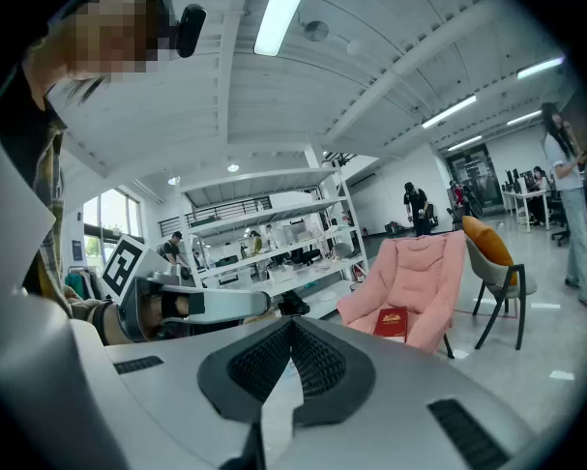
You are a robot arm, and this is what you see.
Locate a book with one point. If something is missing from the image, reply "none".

(392,322)

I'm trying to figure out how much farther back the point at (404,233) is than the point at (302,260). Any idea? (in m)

1.40m

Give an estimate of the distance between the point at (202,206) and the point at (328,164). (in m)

1.79m

